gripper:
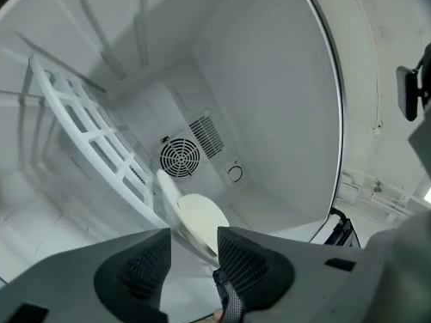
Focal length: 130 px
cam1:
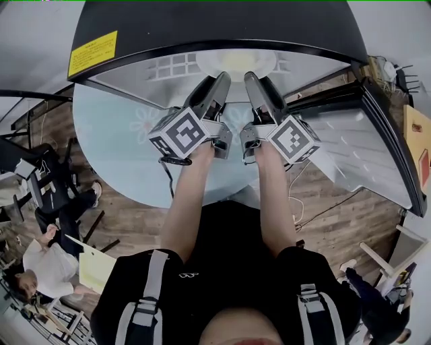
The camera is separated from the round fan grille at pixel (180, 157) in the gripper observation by 24.4 cm.
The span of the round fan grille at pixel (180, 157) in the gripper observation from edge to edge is 7.9 cm.
